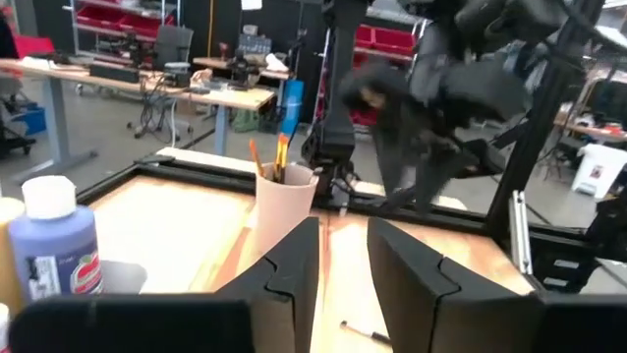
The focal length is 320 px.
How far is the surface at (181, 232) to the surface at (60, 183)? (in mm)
The distance is about 265 millimeters.

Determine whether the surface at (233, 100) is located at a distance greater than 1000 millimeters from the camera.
yes

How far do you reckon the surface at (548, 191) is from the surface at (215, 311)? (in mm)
Approximately 4770 millimeters.

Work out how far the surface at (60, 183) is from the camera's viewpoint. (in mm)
226 millimeters from the camera.

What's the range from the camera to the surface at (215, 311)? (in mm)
I'd estimate 35 millimeters.

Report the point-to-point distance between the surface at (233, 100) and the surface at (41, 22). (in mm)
Around 4051 millimeters.

